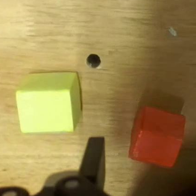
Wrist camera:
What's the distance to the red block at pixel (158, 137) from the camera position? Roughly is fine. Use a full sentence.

The distance between the lens and the red block at pixel (158, 137) is 20 cm.

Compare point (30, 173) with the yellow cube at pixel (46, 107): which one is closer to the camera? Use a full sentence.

Looking at point (30, 173) and the yellow cube at pixel (46, 107), what sits nearer the lens is the yellow cube at pixel (46, 107).

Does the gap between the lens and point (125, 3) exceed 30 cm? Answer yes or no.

no

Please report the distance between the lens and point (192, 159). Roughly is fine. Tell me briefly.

In camera coordinates, point (192, 159) has a depth of 24 cm.

